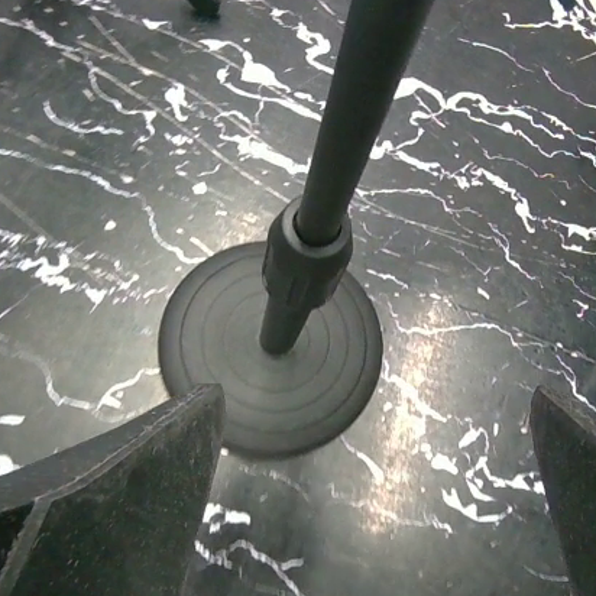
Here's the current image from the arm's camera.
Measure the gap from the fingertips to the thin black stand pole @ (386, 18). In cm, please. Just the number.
9.0
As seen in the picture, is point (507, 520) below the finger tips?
yes
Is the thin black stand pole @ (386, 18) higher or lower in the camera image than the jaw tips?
higher
